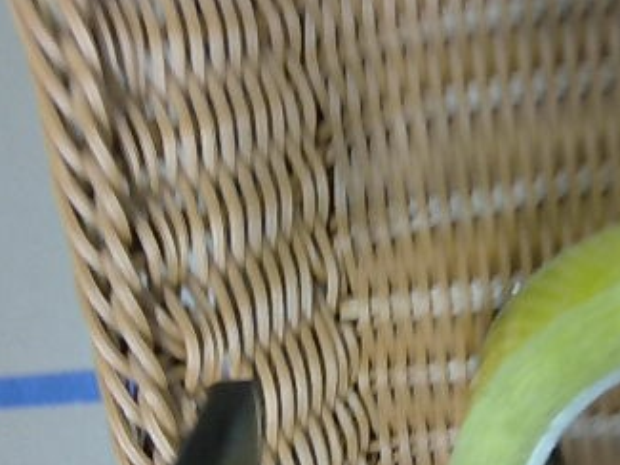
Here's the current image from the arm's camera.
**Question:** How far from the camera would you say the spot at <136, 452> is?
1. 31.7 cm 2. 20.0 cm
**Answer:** 2

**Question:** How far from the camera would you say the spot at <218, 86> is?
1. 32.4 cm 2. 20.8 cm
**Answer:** 2

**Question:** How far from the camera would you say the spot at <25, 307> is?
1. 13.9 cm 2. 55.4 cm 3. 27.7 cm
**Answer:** 3

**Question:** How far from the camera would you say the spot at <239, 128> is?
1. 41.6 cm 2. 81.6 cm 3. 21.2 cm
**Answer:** 3

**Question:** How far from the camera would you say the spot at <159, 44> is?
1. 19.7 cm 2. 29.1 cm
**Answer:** 1

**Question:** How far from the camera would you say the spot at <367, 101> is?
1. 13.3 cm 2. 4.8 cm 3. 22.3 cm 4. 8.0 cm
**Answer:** 3

